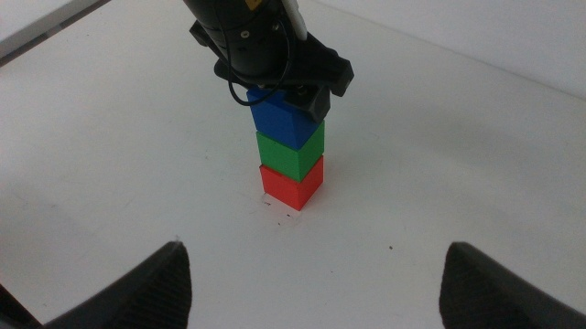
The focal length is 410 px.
In camera coordinates, the red cube at column 292, row 185 has a depth of 438 mm.
The camera's distance to point column 39, row 145 is greater than its distance to point column 50, row 261 by 97 mm.
Taking depth into account, point column 39, row 145 and the red cube at column 292, row 185 are 351 mm apart.
The camera sees point column 362, row 193 at a depth of 484 mm.
Point column 498, row 98 sits 568 mm from the camera.
Relative to the camera, point column 49, row 180 sits at a depth of 512 mm.
